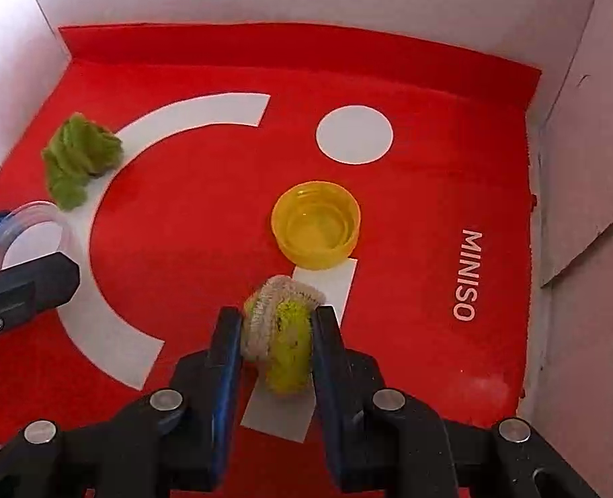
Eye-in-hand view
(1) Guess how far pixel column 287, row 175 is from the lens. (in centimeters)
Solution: It's about 16.2 centimeters away.
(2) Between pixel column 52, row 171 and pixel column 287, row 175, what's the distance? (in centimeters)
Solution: I'd say 10.1 centimeters.
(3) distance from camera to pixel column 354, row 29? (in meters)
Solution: 0.159 meters or so.
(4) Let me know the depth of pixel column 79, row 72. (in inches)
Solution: I'd estimate 8.0 inches.
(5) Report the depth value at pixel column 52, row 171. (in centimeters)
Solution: Pixel column 52, row 171 sits about 15.1 centimeters away.
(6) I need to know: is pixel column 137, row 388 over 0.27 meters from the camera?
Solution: no
